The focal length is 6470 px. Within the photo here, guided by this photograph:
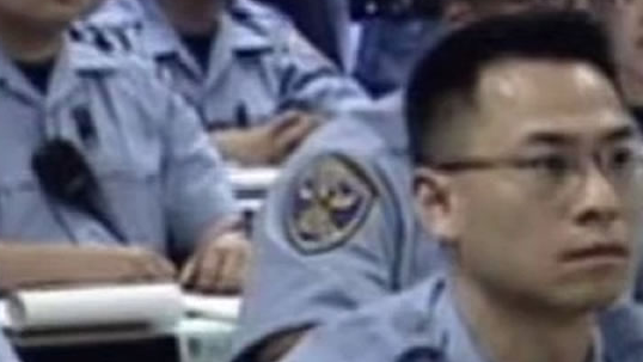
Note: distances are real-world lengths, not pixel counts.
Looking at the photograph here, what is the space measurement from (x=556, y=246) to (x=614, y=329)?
0.16 m

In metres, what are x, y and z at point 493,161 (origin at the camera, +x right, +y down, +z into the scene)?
(0.15, -0.02, 5.72)

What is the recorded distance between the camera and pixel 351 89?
39.5 ft

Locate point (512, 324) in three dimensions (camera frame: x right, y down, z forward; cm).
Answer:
(16, 12, 554)

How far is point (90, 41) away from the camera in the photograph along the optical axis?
34.8 ft

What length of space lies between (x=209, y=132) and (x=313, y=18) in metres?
1.82

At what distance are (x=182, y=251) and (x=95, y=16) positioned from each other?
2.10 meters

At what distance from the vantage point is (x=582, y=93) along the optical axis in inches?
225

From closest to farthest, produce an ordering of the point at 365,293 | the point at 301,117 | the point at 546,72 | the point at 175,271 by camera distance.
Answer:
the point at 546,72, the point at 365,293, the point at 175,271, the point at 301,117

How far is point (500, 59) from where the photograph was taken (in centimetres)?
577

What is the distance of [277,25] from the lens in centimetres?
1226

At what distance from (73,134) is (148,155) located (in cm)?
20

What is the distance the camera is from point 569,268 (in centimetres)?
553

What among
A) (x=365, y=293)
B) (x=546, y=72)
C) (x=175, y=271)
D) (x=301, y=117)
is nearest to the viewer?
(x=546, y=72)

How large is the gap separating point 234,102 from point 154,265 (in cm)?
315

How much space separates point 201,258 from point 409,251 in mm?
1789

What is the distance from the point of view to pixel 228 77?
1193cm

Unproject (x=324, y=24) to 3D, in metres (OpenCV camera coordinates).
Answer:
(0.01, -0.32, 13.39)

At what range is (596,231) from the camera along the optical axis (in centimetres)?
560

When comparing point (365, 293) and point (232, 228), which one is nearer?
point (365, 293)

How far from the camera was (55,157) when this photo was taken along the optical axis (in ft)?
31.0

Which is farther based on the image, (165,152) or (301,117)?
(301,117)
